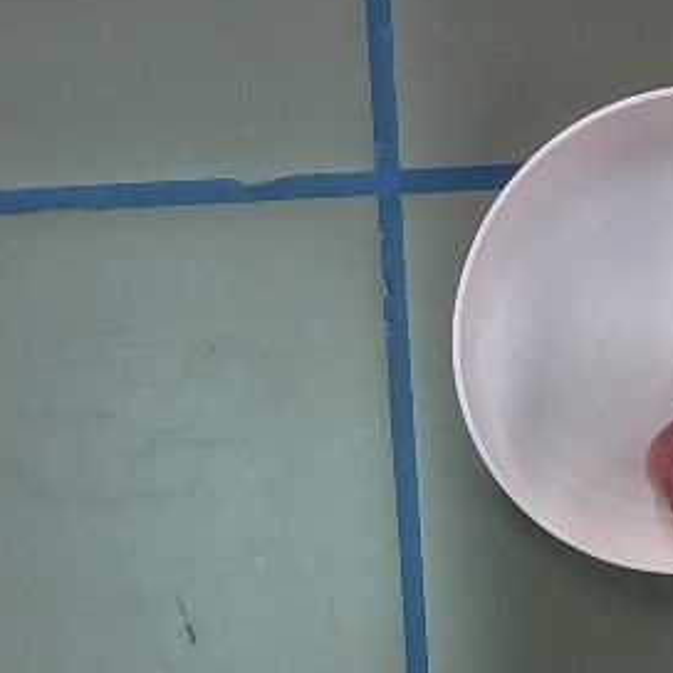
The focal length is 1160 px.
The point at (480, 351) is 19 mm above the table.
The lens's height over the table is 490 mm.
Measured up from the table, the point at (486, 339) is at 17 mm.
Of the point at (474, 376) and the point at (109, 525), the point at (109, 525) is lower.
